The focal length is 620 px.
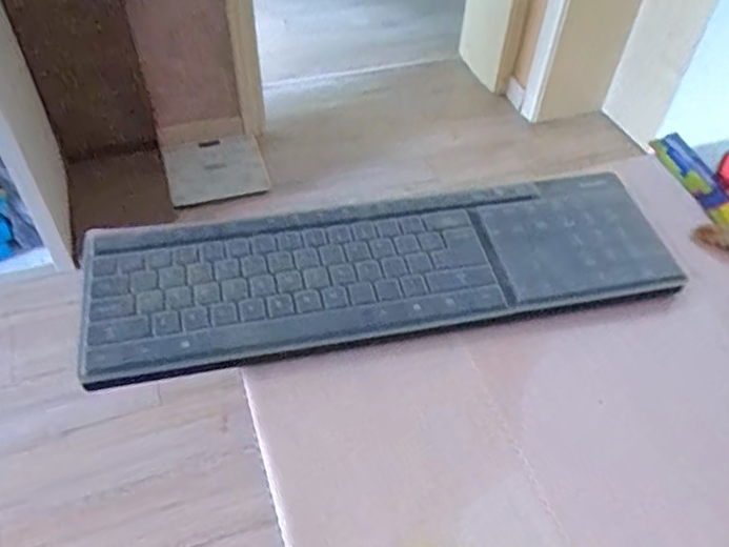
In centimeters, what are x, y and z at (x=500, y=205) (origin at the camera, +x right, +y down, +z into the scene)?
(10.9, -5.4, 49.5)

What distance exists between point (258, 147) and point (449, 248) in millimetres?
1432

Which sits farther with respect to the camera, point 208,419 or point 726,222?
point 208,419

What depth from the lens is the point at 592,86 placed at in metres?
1.859

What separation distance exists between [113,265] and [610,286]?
36.1 centimetres

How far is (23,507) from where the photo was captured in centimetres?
113.0

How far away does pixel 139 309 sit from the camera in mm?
417

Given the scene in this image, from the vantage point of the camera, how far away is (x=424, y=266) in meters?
0.448

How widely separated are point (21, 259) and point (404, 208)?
1.303m

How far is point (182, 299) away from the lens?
1.394 ft

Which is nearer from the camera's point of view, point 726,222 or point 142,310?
point 142,310

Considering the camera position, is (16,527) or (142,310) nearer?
(142,310)

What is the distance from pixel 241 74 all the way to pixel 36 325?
2.563ft

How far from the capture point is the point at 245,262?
0.450 meters

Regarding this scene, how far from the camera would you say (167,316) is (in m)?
0.416

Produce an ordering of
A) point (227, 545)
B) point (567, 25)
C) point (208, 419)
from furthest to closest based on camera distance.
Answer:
point (567, 25) > point (208, 419) > point (227, 545)

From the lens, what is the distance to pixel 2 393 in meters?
1.301

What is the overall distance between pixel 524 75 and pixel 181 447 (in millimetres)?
1401

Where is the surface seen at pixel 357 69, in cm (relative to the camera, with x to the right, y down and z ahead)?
(-2.6, -71.1, 215.3)

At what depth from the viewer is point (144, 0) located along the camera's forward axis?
125.3 centimetres

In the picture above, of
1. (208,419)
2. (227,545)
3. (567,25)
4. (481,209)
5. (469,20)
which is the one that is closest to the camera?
(481,209)

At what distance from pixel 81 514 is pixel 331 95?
4.731ft

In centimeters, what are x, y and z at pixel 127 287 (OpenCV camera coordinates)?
(-16.5, 1.0, 43.0)
